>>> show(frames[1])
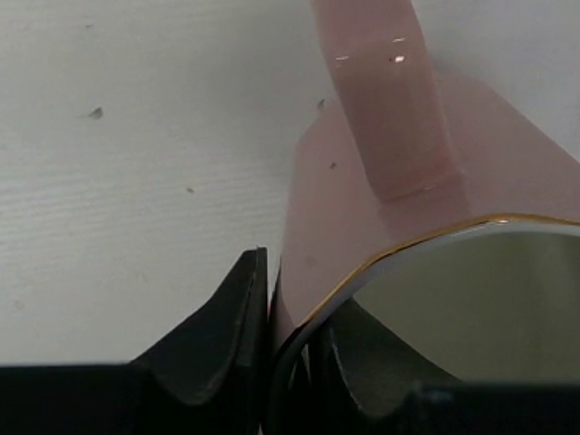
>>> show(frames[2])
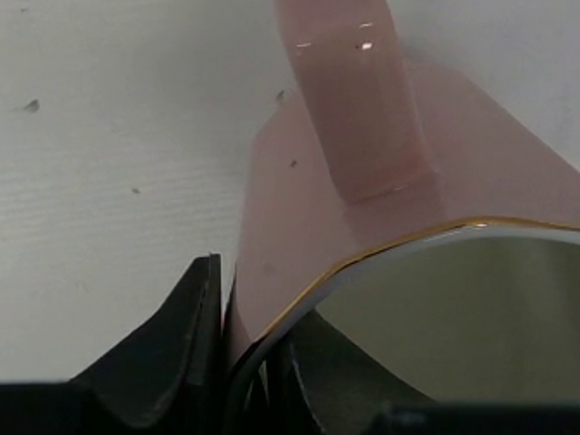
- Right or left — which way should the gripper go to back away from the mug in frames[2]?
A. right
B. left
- B
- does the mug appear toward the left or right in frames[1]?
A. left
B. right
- B
